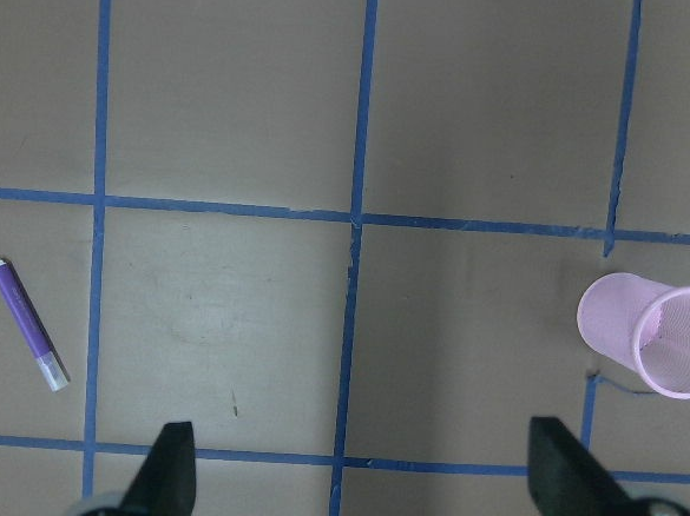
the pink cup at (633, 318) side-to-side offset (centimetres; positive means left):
-23.8
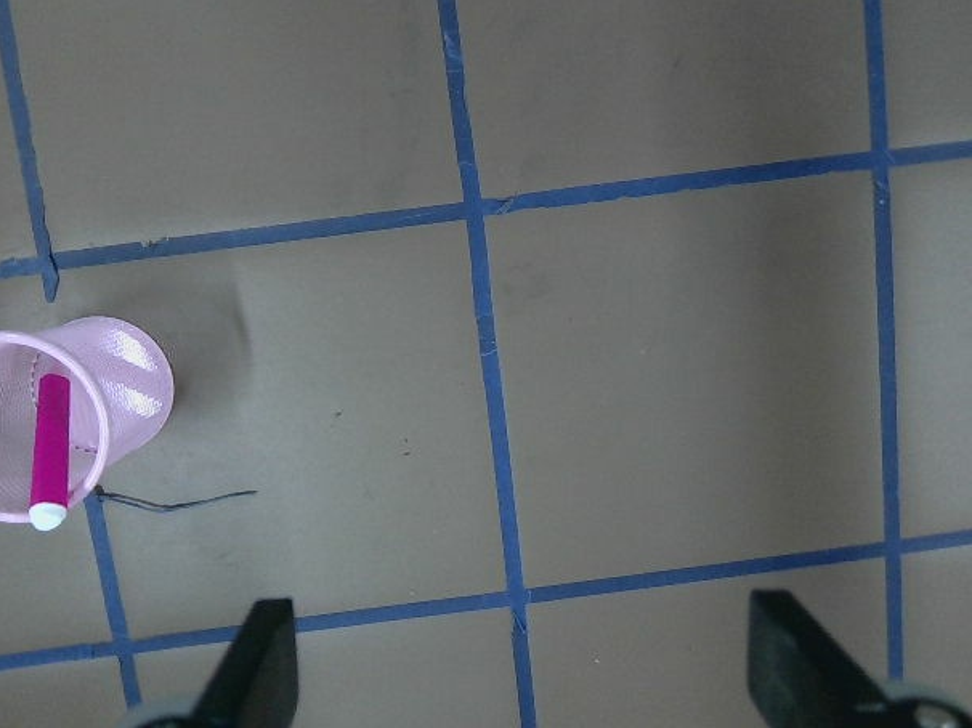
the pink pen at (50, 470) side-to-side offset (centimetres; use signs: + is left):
+20.4
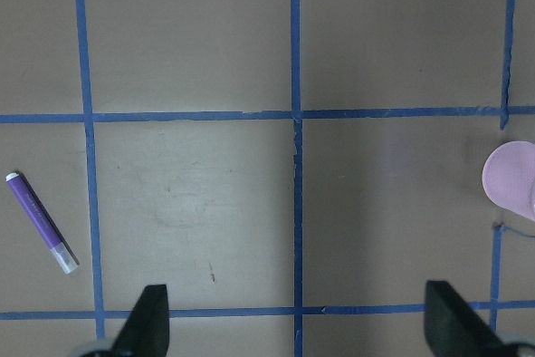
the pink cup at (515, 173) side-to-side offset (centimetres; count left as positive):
-24.8
